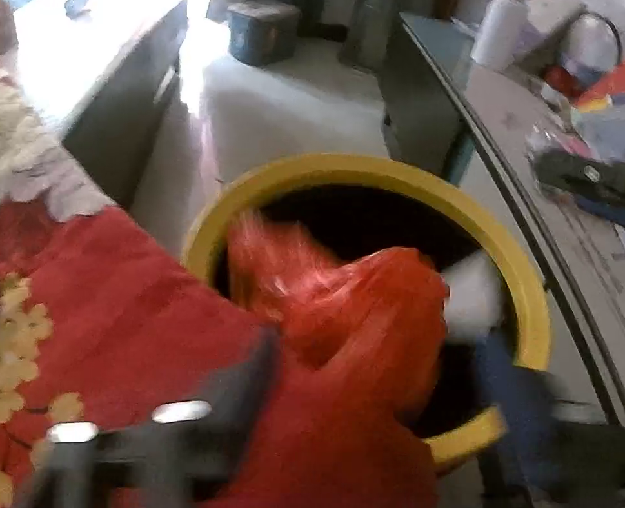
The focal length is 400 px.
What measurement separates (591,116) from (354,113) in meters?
0.99

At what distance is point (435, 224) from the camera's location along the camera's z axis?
355mm

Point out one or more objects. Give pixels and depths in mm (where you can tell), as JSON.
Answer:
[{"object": "red floral blanket", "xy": [29, 277]}, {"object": "yellow-rimmed black trash bin", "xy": [532, 290], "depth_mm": 278}, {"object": "crumpled red plastic bag", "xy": [345, 322]}]

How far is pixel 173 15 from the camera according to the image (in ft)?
3.41

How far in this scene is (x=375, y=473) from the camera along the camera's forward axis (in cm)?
12.7

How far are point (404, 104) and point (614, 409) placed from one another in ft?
3.10

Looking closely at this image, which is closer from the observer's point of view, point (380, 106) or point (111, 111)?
point (111, 111)

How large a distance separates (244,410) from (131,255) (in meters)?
0.12

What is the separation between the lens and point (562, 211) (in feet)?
1.59

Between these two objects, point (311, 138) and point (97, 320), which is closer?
point (97, 320)

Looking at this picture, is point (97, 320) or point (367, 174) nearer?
point (97, 320)

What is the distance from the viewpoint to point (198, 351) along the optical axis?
155 millimetres

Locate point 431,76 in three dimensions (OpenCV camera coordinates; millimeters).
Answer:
(267, -415, 825)

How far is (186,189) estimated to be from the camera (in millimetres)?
1066

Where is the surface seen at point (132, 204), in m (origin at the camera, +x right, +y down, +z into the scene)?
(-0.500, -0.127, 1.006)

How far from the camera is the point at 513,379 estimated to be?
8.6 centimetres

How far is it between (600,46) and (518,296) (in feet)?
2.78

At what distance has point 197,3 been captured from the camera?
180.3 centimetres
